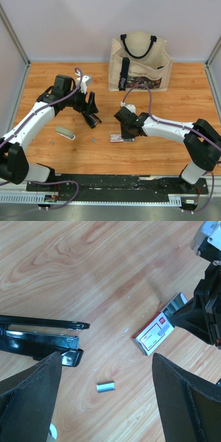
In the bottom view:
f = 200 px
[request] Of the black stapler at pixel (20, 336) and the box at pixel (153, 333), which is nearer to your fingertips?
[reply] The black stapler.
